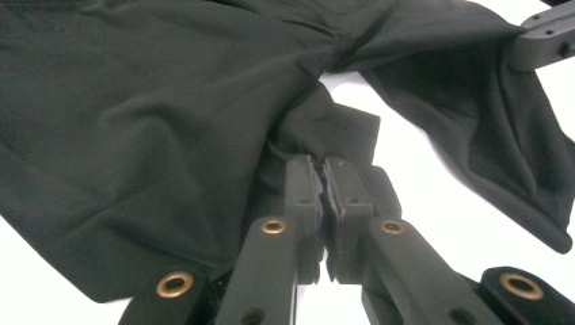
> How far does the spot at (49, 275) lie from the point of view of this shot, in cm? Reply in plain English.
In this image, the depth of the spot at (49, 275) is roughly 10.2 centimeters.
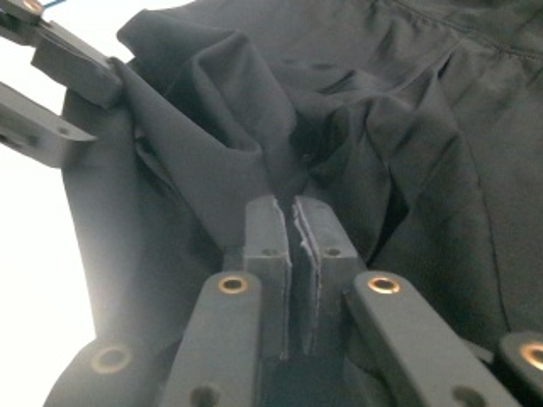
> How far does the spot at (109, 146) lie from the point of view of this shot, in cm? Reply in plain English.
In this image, the depth of the spot at (109, 146) is roughly 16.5 centimeters.
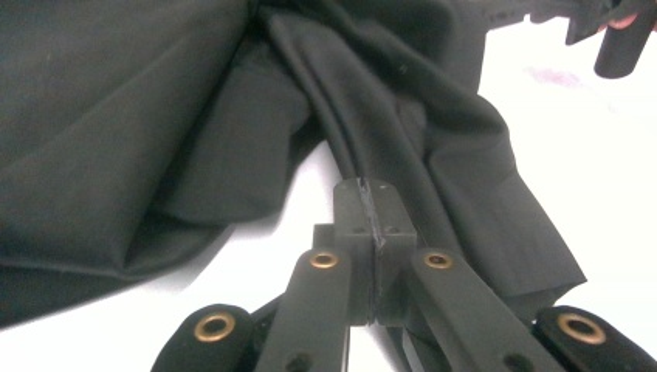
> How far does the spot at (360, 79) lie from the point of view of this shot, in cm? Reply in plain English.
In this image, the depth of the spot at (360, 79) is roughly 17.1 centimeters.
